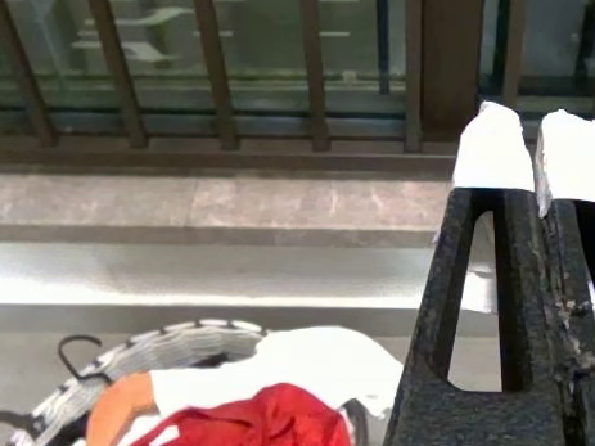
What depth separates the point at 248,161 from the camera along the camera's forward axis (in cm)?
120.2

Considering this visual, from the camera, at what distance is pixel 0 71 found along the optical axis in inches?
47.41

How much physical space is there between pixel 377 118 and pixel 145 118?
323mm

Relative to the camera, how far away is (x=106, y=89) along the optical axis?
1206 mm

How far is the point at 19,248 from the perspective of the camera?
131.6cm

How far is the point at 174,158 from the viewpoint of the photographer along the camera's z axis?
3.994 feet

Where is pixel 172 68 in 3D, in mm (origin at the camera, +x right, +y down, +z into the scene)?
(-160, -208, 1162)

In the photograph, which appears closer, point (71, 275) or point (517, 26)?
point (517, 26)

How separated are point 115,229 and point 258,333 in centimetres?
32.7

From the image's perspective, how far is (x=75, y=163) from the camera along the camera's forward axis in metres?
1.250

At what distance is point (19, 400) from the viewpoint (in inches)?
52.71

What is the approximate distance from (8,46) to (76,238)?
0.271 metres

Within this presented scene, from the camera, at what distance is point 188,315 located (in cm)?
135.4

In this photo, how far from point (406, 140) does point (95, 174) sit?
0.444 metres

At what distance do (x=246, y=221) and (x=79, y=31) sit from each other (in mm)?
326

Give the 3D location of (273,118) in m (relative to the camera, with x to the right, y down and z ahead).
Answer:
(-0.029, -0.148, 1.206)

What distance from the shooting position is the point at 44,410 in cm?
96.8

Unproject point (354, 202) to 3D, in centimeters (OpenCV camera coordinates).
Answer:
(8.3, -2.9, 117.4)

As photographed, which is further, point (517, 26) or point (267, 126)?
point (267, 126)

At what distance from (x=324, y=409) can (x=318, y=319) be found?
0.484 m
